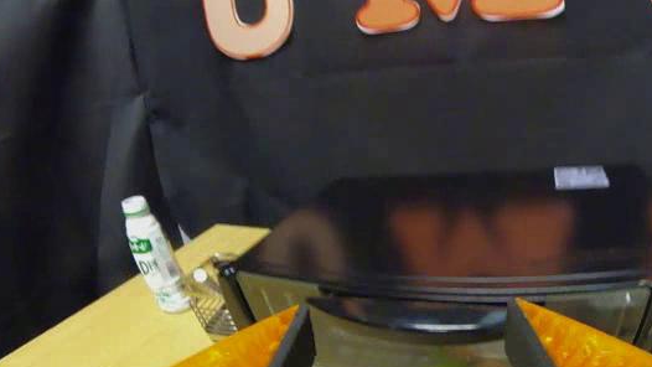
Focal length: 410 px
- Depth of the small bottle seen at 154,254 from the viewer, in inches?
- about 19.3 inches
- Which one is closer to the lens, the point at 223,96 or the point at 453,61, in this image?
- the point at 453,61
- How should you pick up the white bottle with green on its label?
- Grip it gently around its body and keep it upright so it doesn't tip or get crushed.
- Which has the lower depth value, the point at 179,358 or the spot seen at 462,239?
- the spot seen at 462,239
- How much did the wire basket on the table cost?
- Can't tell from the photo.
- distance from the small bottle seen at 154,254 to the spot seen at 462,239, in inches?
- about 15.8 inches
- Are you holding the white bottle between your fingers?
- No, the white bottle is standing on the table, away from your fingers.
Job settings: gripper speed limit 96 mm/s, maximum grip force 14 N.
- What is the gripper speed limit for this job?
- 96 mm/s.
